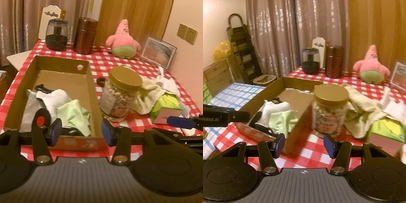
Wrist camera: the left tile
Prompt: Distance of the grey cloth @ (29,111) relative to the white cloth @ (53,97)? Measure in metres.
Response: 0.077 m

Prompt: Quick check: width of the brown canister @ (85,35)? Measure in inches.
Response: 4.1 in

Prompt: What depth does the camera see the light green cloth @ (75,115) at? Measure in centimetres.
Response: 31.6 cm

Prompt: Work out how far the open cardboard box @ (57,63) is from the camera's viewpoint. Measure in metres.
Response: 0.505 m

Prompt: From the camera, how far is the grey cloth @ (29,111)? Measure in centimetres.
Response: 32.0 cm

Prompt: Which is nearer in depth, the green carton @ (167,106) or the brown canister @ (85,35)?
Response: The green carton

